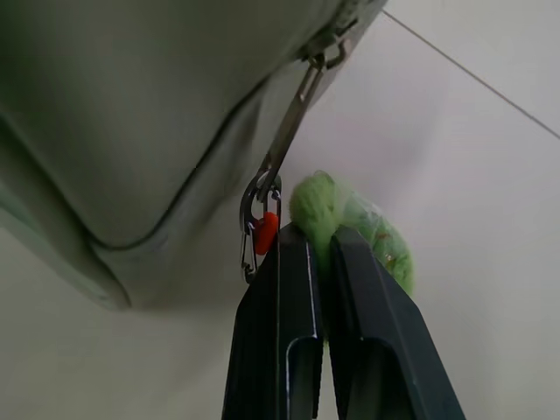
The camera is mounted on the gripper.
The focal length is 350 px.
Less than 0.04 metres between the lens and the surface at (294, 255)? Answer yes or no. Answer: No.
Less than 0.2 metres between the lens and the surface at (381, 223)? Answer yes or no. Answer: Yes.
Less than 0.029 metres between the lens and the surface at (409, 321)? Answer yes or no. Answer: No.
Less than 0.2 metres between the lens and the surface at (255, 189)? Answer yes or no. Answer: Yes.
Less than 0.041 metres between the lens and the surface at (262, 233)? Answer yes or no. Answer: No.
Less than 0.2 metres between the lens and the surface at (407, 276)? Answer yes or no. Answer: Yes.
